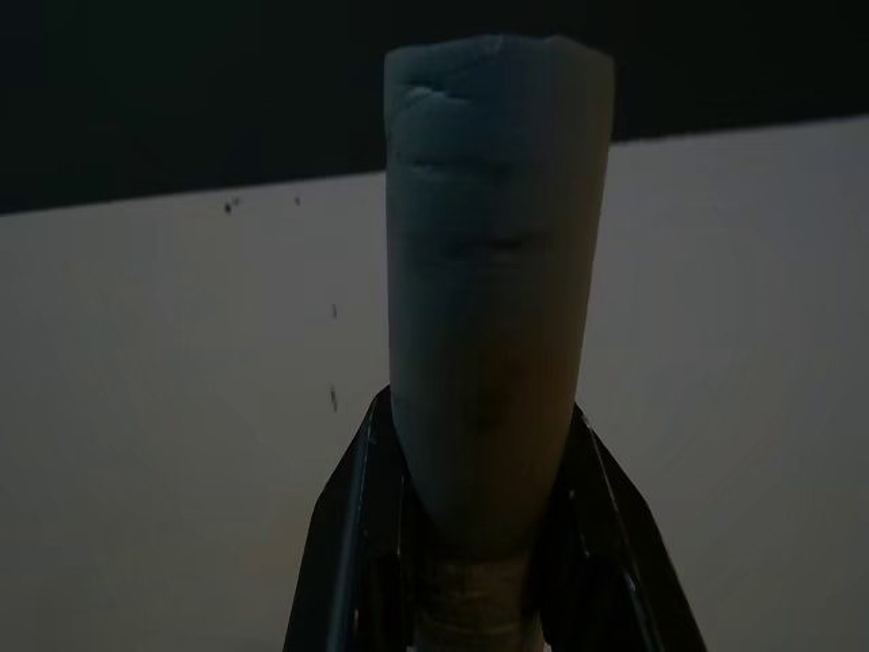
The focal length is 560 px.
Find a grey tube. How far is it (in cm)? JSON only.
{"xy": [498, 121], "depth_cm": 5.5}
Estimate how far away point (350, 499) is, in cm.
6.9
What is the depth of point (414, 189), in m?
0.060
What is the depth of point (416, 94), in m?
0.058
